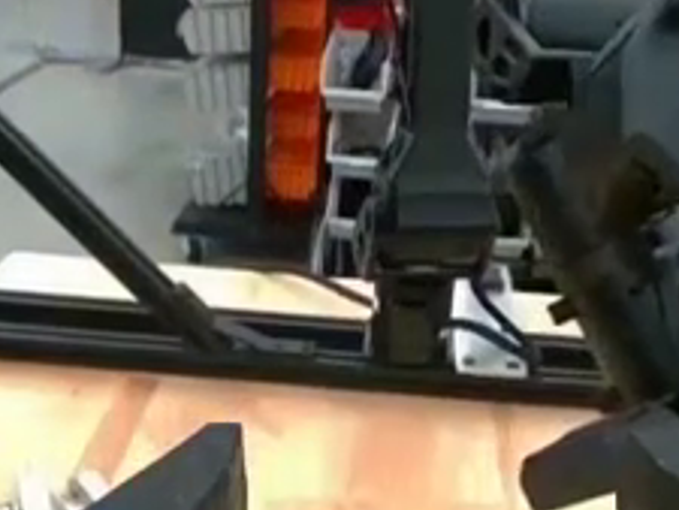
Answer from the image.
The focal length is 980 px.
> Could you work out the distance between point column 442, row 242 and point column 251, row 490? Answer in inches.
7.8 inches
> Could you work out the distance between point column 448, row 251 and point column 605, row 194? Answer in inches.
11.5 inches
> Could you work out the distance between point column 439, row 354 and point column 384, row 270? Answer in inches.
3.2 inches
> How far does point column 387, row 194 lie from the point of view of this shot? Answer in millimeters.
630 millimeters
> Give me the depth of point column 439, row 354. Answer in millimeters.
693 millimeters
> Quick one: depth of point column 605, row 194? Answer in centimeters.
35.3 centimeters
